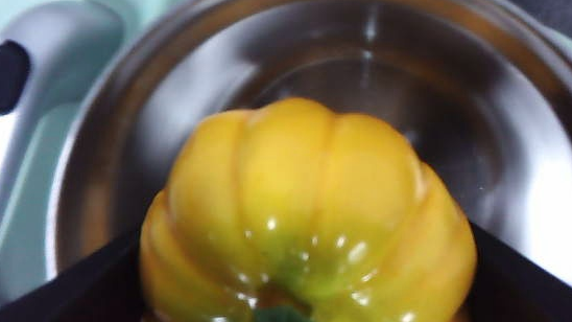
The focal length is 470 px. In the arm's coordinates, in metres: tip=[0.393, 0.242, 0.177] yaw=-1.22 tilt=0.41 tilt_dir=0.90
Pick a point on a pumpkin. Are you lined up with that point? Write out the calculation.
Pumpkin: at (308, 216)
Spot straight below the gripper: (305, 234)
Error right in the picture ~ 0.009 m
Error up in the picture ~ 0.015 m
Picture right, in the arm's axes = (cos(yaw), sin(yaw)) = (cos(-1.22), sin(-1.22)) = (0.344, -0.939)
Picture up, in the arm's axes = (-sin(yaw), cos(yaw)) = (0.939, 0.344)
Move = error right * picture right + error up * picture up = 0.009 * (0.344, -0.939) + 0.015 * (0.939, 0.344) = (0.017, -0.003) m
Goal = tip + move = (0.393, 0.242) + (0.017, -0.003) = (0.410, 0.239) m
Distance to move = sqrt(0.017**2 + (-0.003)**2) = 0.017 m
Lined up (within 0.02 m)? 0.017 < 0.02, so yes
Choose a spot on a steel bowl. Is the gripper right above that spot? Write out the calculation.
Steel bowl: at (378, 7)
Spot straight below the gripper: (305, 234)
Error right in the picture ~ 0.015 m
Error up in the picture ~ 0.065 m
Picture right, in the arm's axes = (cos(yaw), sin(yaw)) = (cos(-1.22), sin(-1.22)) = (0.344, -0.939)
Picture up, in the arm's axes = (-sin(yaw), cos(yaw)) = (0.939, 0.344)
Move = error right * picture right + error up * picture up = 0.015 * (0.344, -0.939) + 0.065 * (0.939, 0.344) = (0.066, 0.008) m
Goal = tip + move = (0.393, 0.242) + (0.066, 0.008) = (0.459, 0.250) m
Distance to move = sqrt(0.066**2 + 0.008**2) = 0.066 m
Lined up (within 0.02 m)? 0.066 >= 0.02, so no
